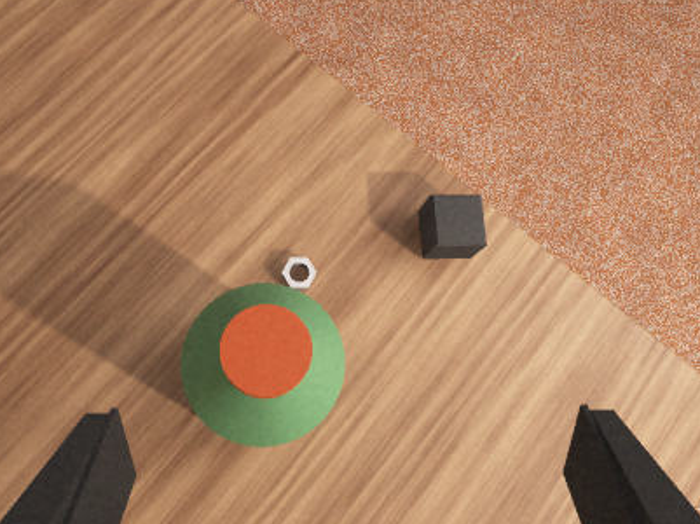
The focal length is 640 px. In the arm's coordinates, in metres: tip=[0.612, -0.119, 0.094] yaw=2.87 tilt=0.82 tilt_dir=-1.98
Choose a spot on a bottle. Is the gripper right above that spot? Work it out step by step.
Bottle: at (262, 365)
Where the gripper would land if lowered vertically: (298, 436)
Gap right in the image ~ -0.014 m
Gap up in the image ~ 0.022 m
Image right, in the arm's axes = (cos(yaw), sin(yaw)) = (cos(2.87), sin(2.87)) = (-0.963, 0.268)
Image up, in the arm's axes = (-sin(yaw), cos(yaw)) = (-0.268, -0.963)
Move = gap right * image right + gap up * image up = -0.014 * (-0.963, 0.268) + 0.022 * (-0.268, -0.963) = (0.008, -0.025) m
Target = tip + move = (0.612, -0.119) + (0.008, -0.025) = (0.620, -0.144) m
Distance to move = sqrt(0.008**2 + (-0.025)**2) = 0.026 m
Lined up (within 0.02 m)? 0.026 >= 0.02, so no
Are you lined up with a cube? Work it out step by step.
Cube: at (452, 226)
Where the gripper would land if lowered vertically: (298, 436)
Gap right in the image ~ 0.085 m
Gap up in the image ~ 0.107 m
Image right, in the arm's axes = (cos(yaw), sin(yaw)) = (cos(2.87), sin(2.87)) = (-0.963, 0.268)
Image up, in the arm's axes = (-sin(yaw), cos(yaw)) = (-0.268, -0.963)
Move = gap right * image right + gap up * image up = 0.085 * (-0.963, 0.268) + 0.107 * (-0.268, -0.963) = (-0.111, -0.080) m
Target = tip + move = (0.612, -0.119) + (-0.111, -0.080) = (0.501, -0.199) m
Distance to move = sqrt((-0.111)**2 + (-0.080)**2) = 0.137 m
Lined up (within 0.02 m)? 0.137 >= 0.02, so no
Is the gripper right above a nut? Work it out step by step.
Nut: at (299, 264)
Where the gripper would land if lowered vertically: (298, 436)
Gap right in the image ~ 0.006 m
Gap up in the image ~ 0.090 m
Image right, in the arm's axes = (cos(yaw), sin(yaw)) = (cos(2.87), sin(2.87)) = (-0.963, 0.268)
Image up, in the arm's axes = (-sin(yaw), cos(yaw)) = (-0.268, -0.963)
Move = gap right * image right + gap up * image up = 0.006 * (-0.963, 0.268) + 0.090 * (-0.268, -0.963) = (-0.030, -0.085) m
Target = tip + move = (0.612, -0.119) + (-0.030, -0.085) = (0.582, -0.204) m
Distance to move = sqrt((-0.030)**2 + (-0.085)**2) = 0.090 m
Lined up (within 0.02 m)? 0.090 >= 0.02, so no
